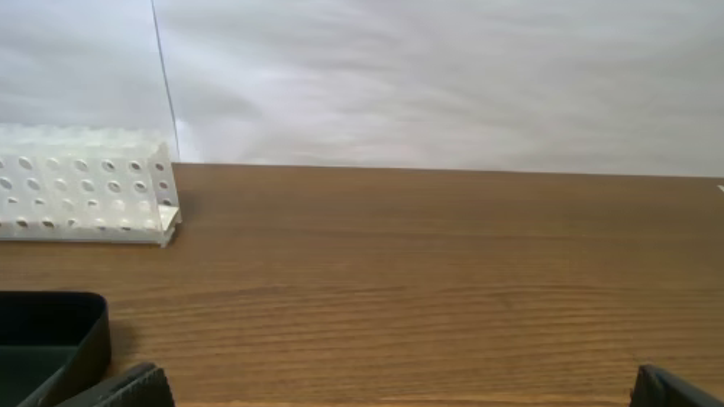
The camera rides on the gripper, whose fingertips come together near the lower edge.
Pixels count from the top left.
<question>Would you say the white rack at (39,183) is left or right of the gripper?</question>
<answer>left</answer>
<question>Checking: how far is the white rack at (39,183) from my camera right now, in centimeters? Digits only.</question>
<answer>40.2</answer>
